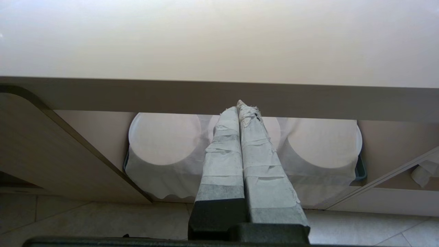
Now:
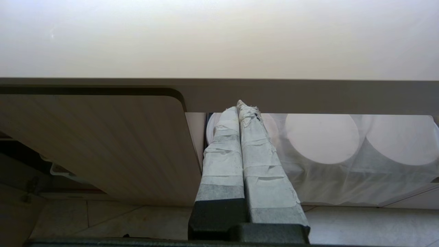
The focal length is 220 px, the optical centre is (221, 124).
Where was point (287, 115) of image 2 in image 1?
[212, 115]
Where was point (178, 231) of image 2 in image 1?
[123, 226]
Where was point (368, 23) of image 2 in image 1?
[218, 23]
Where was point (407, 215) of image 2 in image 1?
[351, 218]
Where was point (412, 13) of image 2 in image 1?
[268, 14]
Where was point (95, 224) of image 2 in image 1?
[42, 218]
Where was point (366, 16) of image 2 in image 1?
[221, 16]
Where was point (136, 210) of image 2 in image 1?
[84, 205]
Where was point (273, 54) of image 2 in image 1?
[104, 53]
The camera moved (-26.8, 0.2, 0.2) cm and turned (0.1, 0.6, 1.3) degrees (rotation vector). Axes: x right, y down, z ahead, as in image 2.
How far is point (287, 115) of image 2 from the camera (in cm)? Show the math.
In image 1: (212, 115)
Lens distortion: small
With the camera's turn undone = (212, 115) rotated by (-0.1, -0.6, -1.3) degrees = (209, 116)
Disparity in x = 209 - 287 = -78 px
Pixels from centre = 209 - 221 = -12 px
Depth = (focal length · move right - pixels from centre · move ahead) / disparity = (220 · (-26.8) - (-12) · 0.2) / (-78) = (-5896 - (-2.4)) / (-78) = -5893.6 / (-78) = 75.6 cm
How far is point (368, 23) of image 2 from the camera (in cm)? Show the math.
In image 1: (218, 23)
Lens distortion: small
With the camera's turn undone = (218, 23) rotated by (-0.1, -0.6, -1.3) degrees = (213, 24)
Disparity in x = 213 - 368 = -155 px
Pixels from centre = 213 - 221 = -8 px
Depth = (focal length · move right - pixels from centre · move ahead) / disparity = (220 · (-26.8) - (-8) · 0.2) / (-155) = (-5896 - (-1.6)) / (-155) = -5894.4 / (-155) = 38.0 cm
